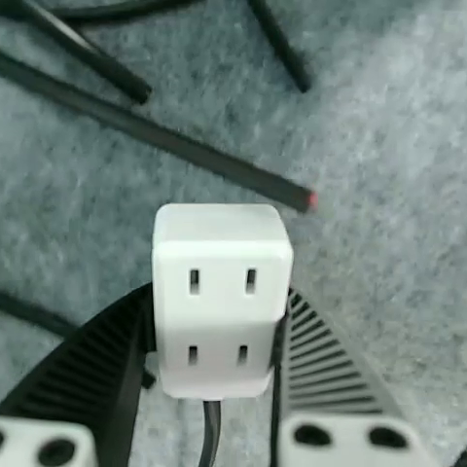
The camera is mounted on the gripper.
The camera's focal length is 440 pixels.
[INFO] the white socket block at x=223, y=257 distance from viewpoint: 10 centimeters
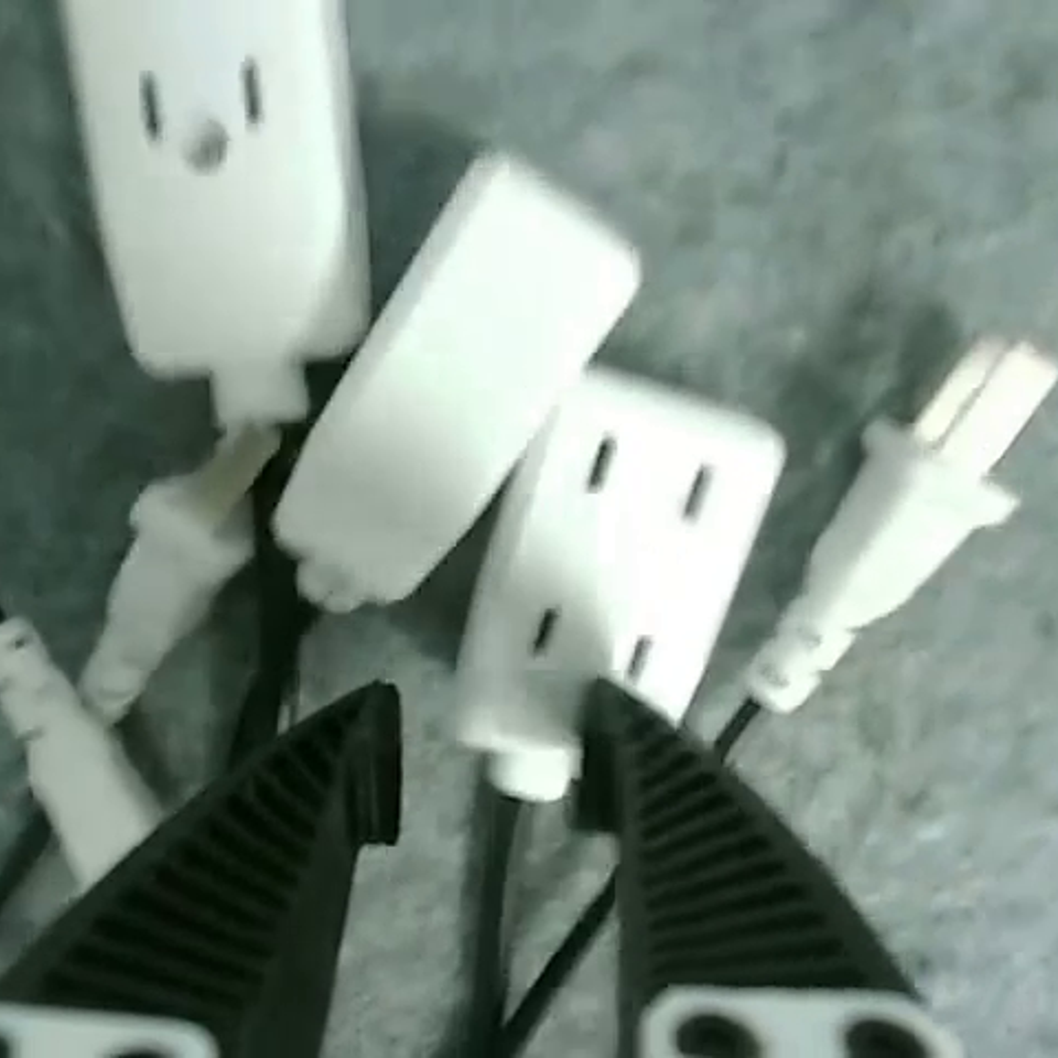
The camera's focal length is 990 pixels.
[INFO] the white outlet block at x=523, y=281 distance from viewpoint: 12 centimeters
